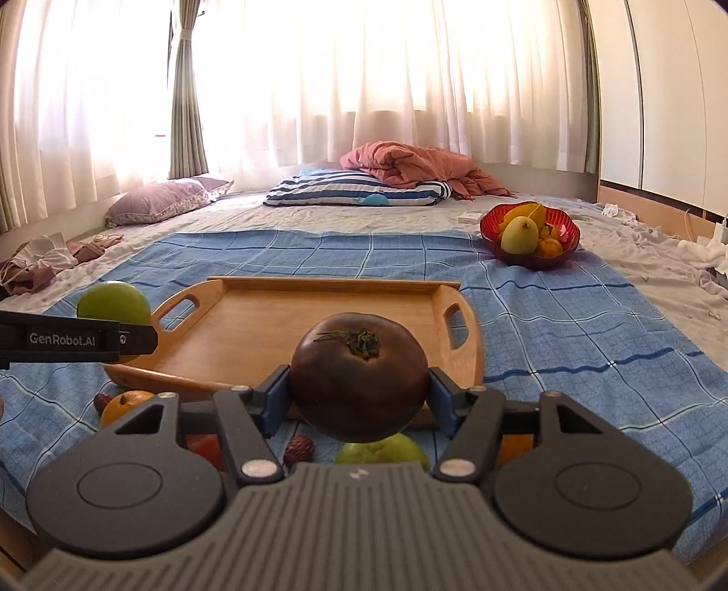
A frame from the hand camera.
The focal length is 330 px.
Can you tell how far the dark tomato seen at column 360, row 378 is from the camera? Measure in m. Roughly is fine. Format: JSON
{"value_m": 0.1}

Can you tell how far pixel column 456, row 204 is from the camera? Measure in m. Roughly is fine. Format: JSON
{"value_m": 1.2}

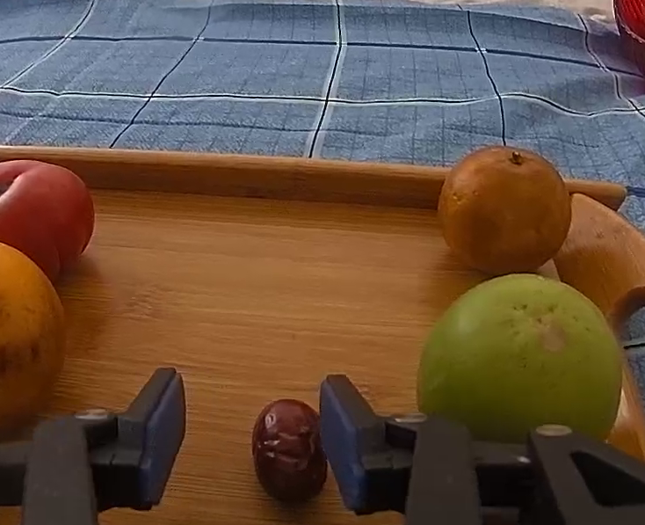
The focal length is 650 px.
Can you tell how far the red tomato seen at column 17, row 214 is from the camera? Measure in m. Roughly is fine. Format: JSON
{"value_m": 0.2}

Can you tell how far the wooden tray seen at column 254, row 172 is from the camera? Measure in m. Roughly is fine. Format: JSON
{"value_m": 0.3}

